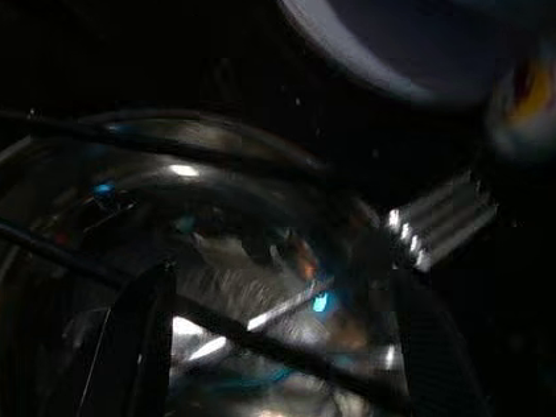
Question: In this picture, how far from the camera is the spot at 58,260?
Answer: About 16 cm.

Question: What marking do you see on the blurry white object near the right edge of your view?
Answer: It has a patch of yellow with some darker colour on it.

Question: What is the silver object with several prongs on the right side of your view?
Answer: A fork.

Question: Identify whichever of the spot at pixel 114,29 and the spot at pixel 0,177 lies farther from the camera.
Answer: The spot at pixel 114,29.

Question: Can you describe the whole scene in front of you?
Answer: The scene is very dark, with a shiny, reflective round object filling much of the lower left and a metal fork lying across it. Two thin dark rods cross the view, and a pale round object sits at the upper right. My dark gripper fingers show near the bottom.

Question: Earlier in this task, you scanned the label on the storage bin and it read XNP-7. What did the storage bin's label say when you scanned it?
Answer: The storage bin's label said XNP-7.

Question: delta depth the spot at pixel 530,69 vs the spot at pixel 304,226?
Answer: About 20 cm.

